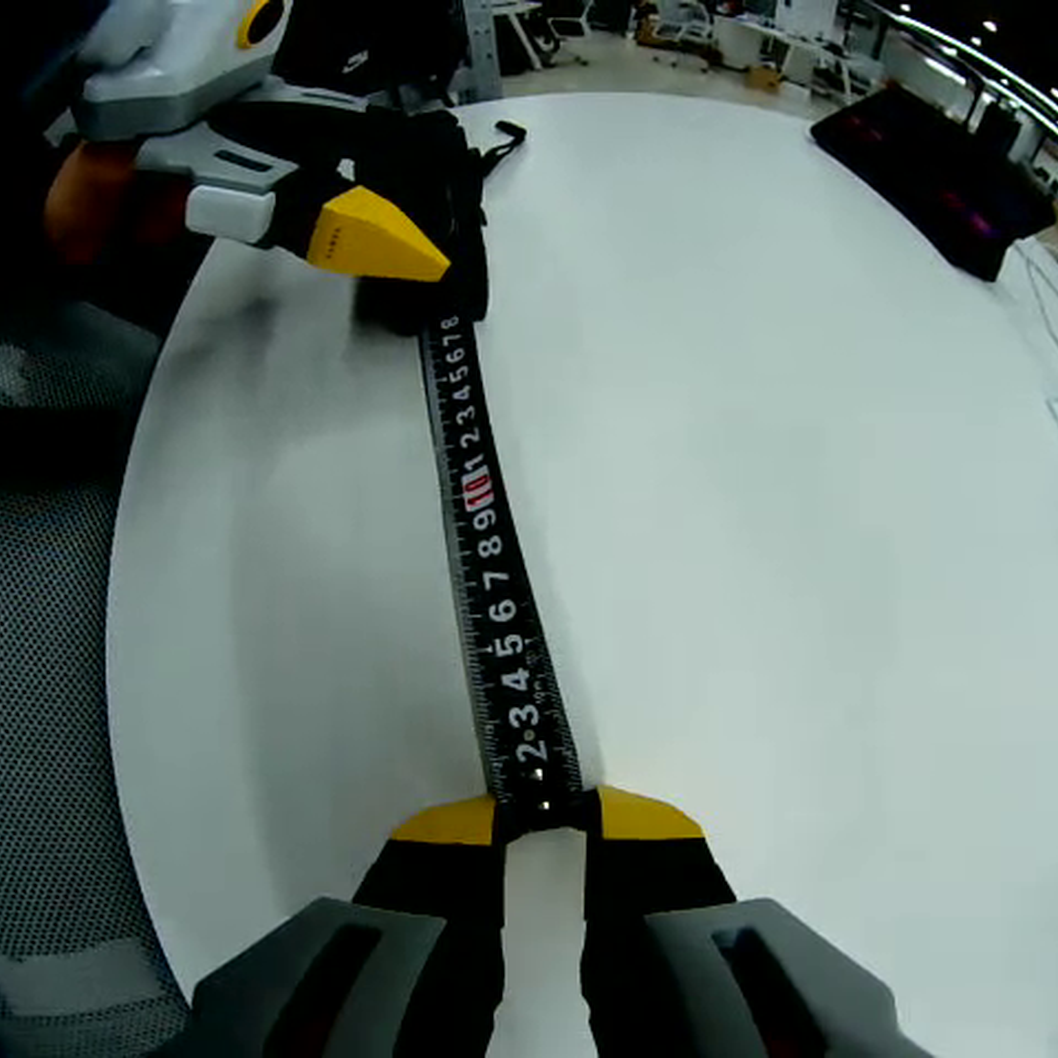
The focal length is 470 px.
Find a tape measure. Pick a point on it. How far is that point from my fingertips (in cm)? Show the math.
Where the fingertips would meet: at (559, 776), depth ≈ 12.5 cm
Tape measure: at (521, 717), depth ≈ 11.5 cm
Forward = object depth − fingertip depth = 11.5 − 12.5 = -1.0 cm
Right of the fingertips ≈ -1.0 cm
Down from the fingertips ≈ -2.2 cm
Total distance = √(forward² + right² + down²) = √((-1.0)² + (-1.0)² + (-2.2)²) = 2.6 cm
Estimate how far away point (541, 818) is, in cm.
10.6
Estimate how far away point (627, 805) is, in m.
0.09
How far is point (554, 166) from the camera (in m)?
0.22
